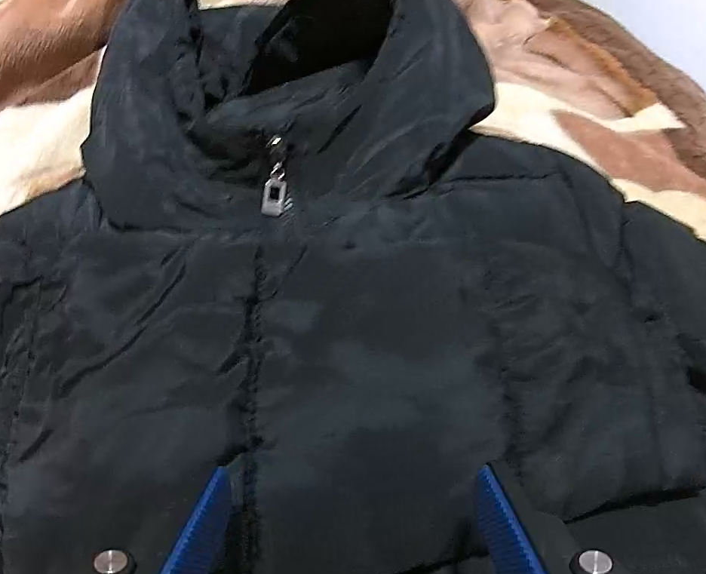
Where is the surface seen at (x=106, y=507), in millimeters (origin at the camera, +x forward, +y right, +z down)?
(119, -78, 67)

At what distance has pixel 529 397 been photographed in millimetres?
163

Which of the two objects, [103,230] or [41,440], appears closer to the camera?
[41,440]

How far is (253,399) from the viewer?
14.9cm

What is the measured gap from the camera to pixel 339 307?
0.174 m

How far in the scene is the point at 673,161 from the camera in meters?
0.382

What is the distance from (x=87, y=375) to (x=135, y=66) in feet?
0.693

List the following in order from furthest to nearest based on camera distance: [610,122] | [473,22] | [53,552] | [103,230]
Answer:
[473,22] → [610,122] → [103,230] → [53,552]

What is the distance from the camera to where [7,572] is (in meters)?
0.101

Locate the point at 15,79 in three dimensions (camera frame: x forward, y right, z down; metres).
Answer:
(0.347, -0.338, -0.226)

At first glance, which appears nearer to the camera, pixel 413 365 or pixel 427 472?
pixel 427 472

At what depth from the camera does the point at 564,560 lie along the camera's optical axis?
0.068 metres

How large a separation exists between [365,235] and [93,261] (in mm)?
122

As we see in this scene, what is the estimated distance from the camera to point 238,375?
0.503ft

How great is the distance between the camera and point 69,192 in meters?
0.236

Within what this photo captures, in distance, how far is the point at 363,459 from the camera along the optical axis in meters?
0.141

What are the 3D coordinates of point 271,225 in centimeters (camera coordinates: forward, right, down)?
(23.1, -4.0, -3.1)

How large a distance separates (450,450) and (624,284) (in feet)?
0.493

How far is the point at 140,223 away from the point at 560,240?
0.221m

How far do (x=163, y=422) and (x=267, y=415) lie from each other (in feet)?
0.115

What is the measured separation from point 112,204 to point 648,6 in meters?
1.662

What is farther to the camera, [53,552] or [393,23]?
[393,23]

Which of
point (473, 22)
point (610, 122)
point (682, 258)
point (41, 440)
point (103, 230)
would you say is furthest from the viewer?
point (473, 22)
